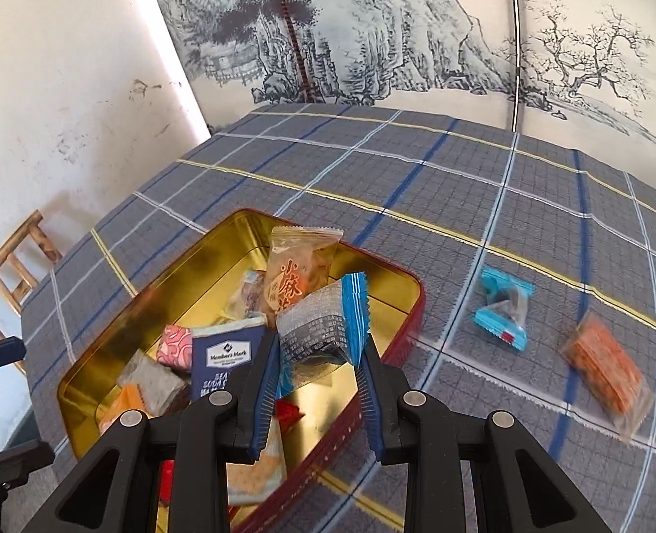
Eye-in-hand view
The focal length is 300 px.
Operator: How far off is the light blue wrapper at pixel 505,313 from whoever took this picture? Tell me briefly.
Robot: Close to 171 millimeters.
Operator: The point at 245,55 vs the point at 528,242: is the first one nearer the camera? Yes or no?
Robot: No.
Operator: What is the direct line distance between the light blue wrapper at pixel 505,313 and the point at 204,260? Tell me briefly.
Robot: 234 millimeters or so.
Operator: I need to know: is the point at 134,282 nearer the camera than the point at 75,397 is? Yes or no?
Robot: No.
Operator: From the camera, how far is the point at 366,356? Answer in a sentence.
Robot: It's 100 millimeters away.
